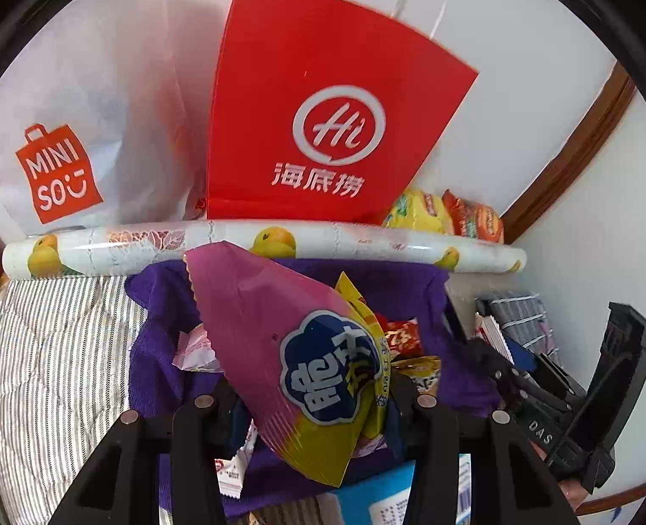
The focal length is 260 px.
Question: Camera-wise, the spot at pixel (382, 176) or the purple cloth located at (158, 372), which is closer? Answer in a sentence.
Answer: The purple cloth located at (158, 372) is nearer.

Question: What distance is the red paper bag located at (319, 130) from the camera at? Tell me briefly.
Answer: 21.2cm from the camera.

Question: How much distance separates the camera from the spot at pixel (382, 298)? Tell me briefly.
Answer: Roughly 30.4cm.

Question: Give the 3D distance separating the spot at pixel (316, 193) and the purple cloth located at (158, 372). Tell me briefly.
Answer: Straight line: 22.8cm.

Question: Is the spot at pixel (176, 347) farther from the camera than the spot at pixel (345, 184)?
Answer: No.

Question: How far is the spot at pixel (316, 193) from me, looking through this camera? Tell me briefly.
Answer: Roughly 27.5cm.

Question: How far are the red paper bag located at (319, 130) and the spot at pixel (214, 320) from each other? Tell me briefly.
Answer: Best guess: 19.5cm.

